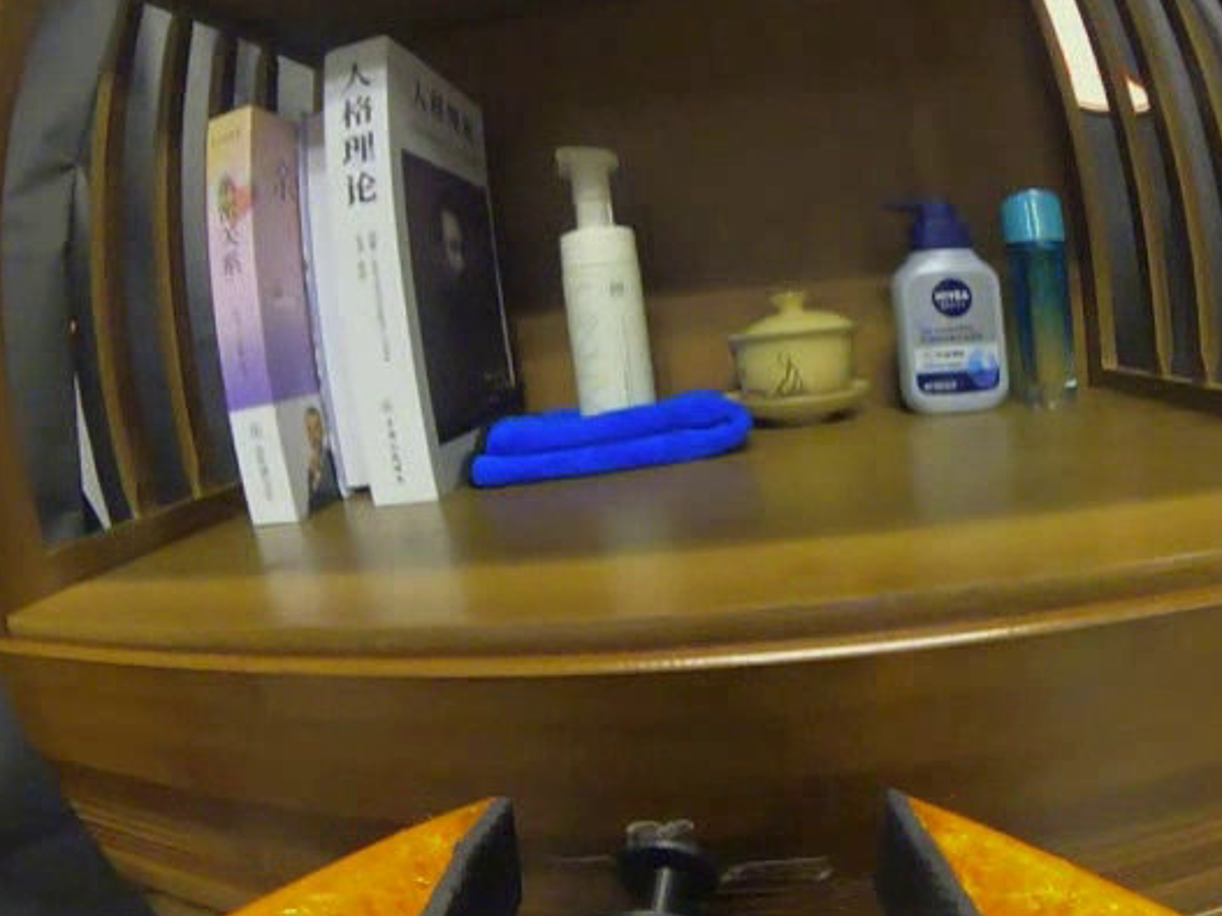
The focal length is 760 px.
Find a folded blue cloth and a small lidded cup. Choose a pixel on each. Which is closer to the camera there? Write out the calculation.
Folded blue cloth: at (613, 437), depth ≈ 35.8 cm
Small lidded cup: at (798, 355), depth ≈ 40.3 cm
Depths: 35.8 < 40.3
Answer: folded blue cloth
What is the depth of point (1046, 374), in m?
0.40
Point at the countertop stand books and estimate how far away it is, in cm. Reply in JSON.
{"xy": [367, 286], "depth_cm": 31.1}
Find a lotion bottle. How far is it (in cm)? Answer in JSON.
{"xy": [947, 321], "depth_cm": 39.4}
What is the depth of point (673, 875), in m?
0.17
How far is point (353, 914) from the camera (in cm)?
9.2
